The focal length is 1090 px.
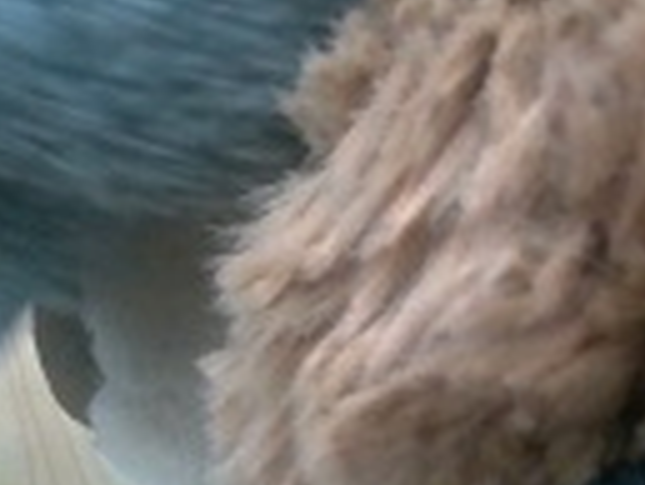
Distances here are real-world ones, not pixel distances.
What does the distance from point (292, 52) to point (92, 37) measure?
32 millimetres

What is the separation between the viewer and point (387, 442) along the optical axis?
79 millimetres

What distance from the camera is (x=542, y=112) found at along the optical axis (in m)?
0.076

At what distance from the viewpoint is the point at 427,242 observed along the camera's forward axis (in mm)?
80

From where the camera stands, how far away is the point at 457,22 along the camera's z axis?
3.28 inches

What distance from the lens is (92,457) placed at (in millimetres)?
256

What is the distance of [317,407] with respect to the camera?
82mm

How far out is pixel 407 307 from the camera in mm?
79

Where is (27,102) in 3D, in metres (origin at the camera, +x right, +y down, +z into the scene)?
(-0.030, -0.014, 0.125)

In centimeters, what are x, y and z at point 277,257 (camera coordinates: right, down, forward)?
(-0.3, 0.1, 8.8)

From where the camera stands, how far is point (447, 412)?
0.077 m

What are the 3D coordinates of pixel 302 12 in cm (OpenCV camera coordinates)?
(-0.1, -1.9, 9.4)

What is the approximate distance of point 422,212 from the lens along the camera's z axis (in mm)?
80
